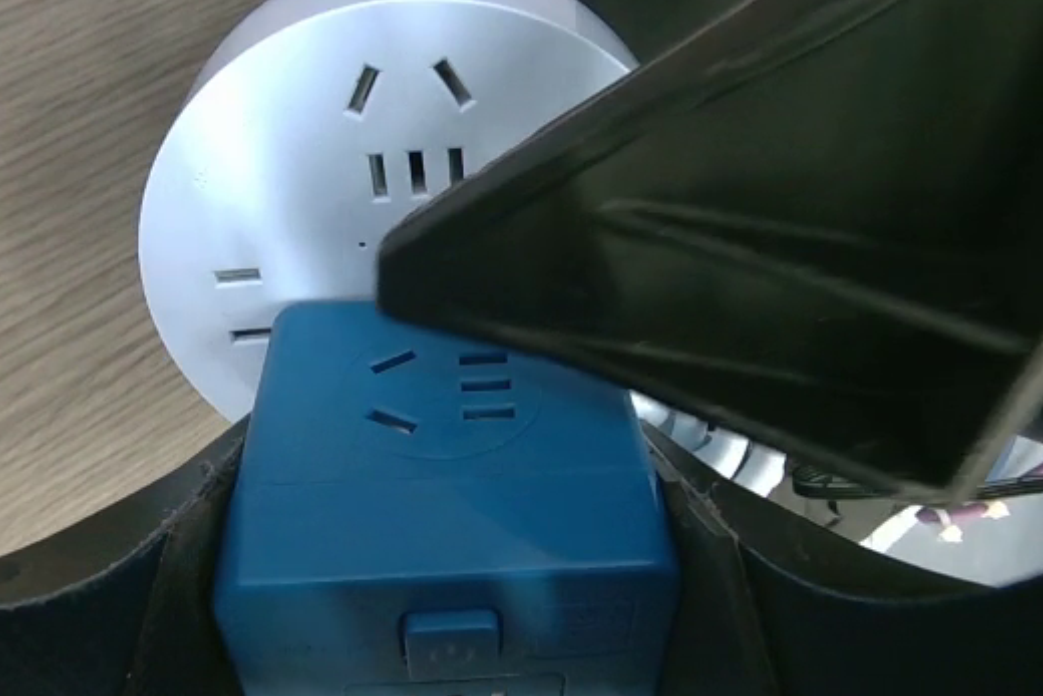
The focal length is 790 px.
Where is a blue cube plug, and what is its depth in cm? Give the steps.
Pixel: (446, 590)
Opposite edges: (228, 524), (667, 627)
Span in the image = √((667 − 228)² + (627 − 524)²) = 451 px
Actual span ≈ 5.7 cm
Distance = focal length × actual span ÷ span in the image = 790 × 5.7 ÷ 451 = 10.0 cm
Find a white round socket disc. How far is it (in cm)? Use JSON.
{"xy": [394, 73], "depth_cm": 11.9}
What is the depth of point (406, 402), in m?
0.114
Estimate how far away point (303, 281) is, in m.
0.137
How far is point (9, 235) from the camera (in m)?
0.173
